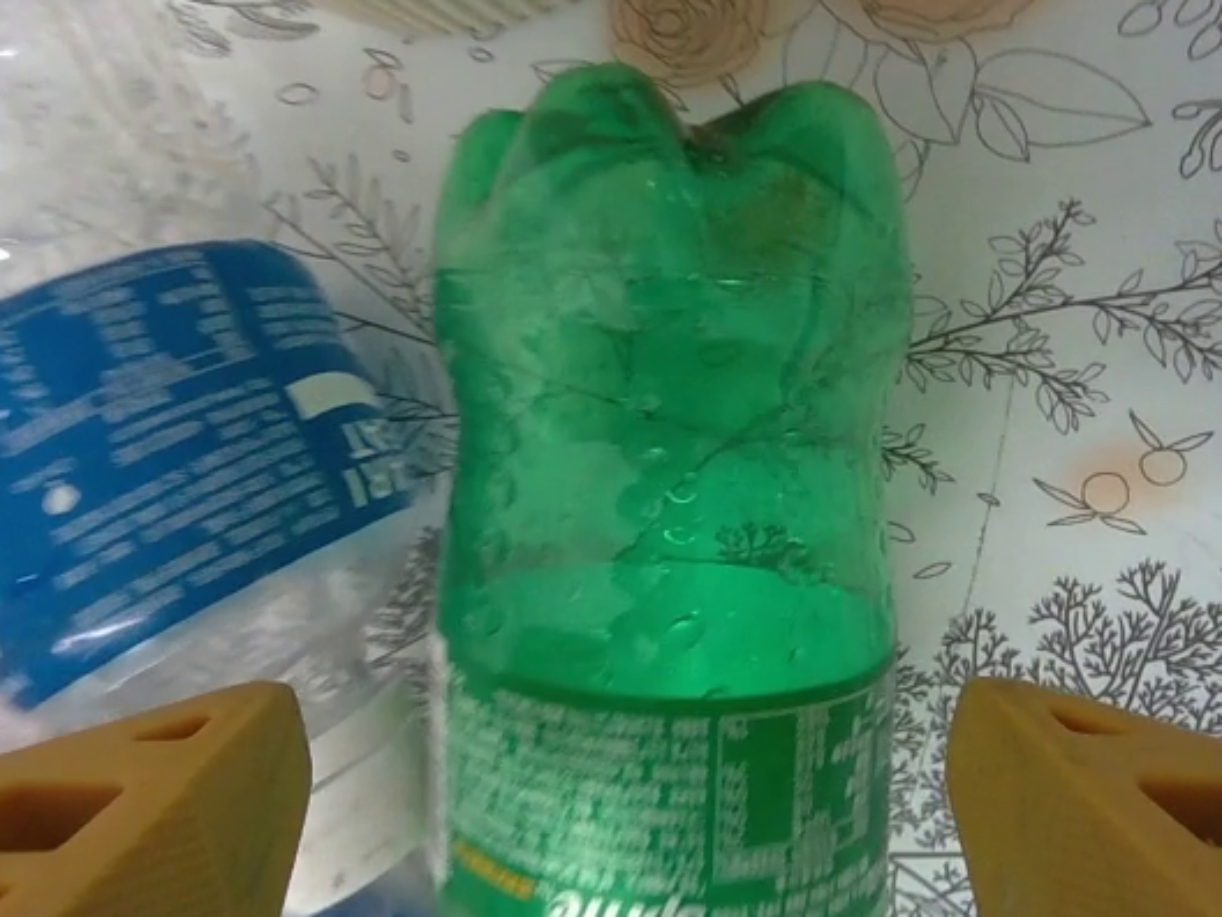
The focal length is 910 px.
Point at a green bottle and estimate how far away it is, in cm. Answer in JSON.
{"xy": [667, 538], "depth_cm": 9.8}
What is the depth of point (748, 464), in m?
0.101
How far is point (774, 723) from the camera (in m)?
0.097
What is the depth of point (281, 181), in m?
0.169
